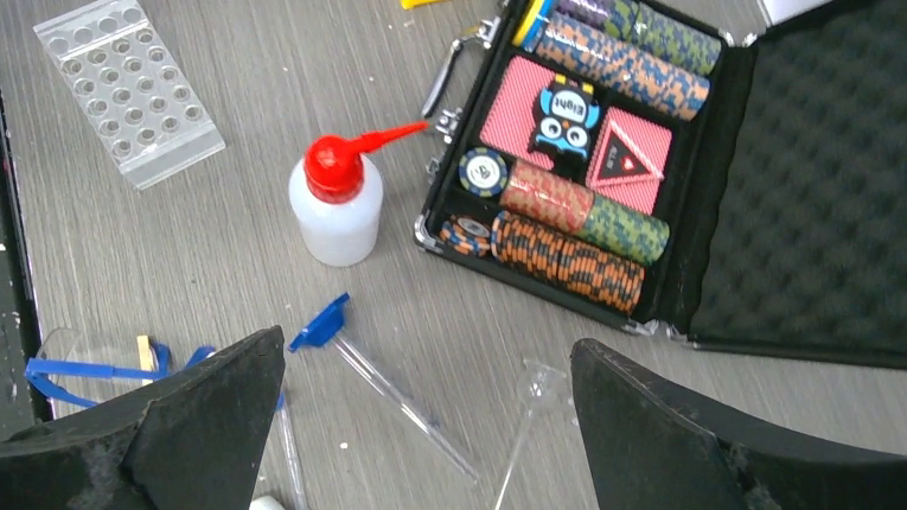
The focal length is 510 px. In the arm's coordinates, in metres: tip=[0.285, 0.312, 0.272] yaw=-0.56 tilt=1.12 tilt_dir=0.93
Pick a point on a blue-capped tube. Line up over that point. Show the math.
Blue-capped tube: pixel (387, 384)
Going straight down, the gripper lands at: (374, 384)
Gap right in the image ≈ 0.009 m
Gap up in the image ≈ 0.000 m
Image right, in the arm's axes = (cos(yaw), sin(yaw)) = (cos(-0.56), sin(-0.56)) = (0.847, -0.531)
Image up, in the arm's axes = (-sin(yaw), cos(yaw)) = (0.531, 0.847)
Move = gap right * image right + gap up * image up = 0.009 * (0.847, -0.531) + 0.000 * (0.531, 0.847) = (0.008, -0.005) m
Goal = tip + move = (0.285, 0.312) + (0.008, -0.005) = (0.293, 0.307) m
Distance to move = sqrt(0.008^2 + (-0.005)^2) = 0.009 m
Lined up before moving (within 0.02 m)? 0.009 < 0.02, so yes
